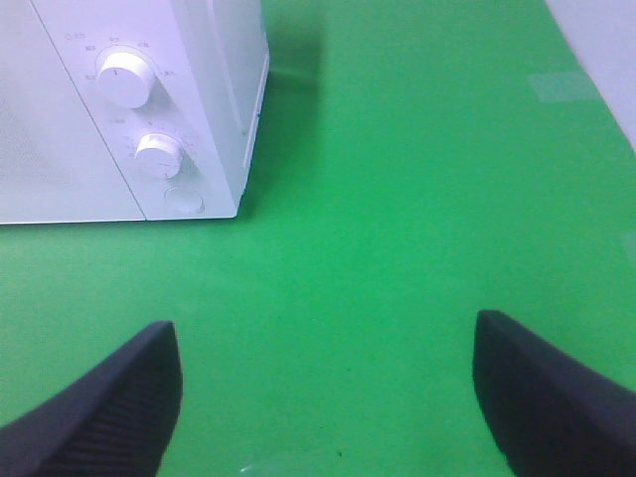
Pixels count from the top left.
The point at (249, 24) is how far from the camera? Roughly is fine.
That's 52 centimeters.
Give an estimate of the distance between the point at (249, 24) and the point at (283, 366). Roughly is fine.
35 centimeters
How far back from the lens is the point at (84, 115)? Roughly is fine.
39 centimeters or so.
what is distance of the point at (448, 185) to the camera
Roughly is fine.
About 52 centimeters from the camera.
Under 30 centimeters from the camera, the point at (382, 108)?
nope
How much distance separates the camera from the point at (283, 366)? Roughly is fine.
Around 39 centimeters.
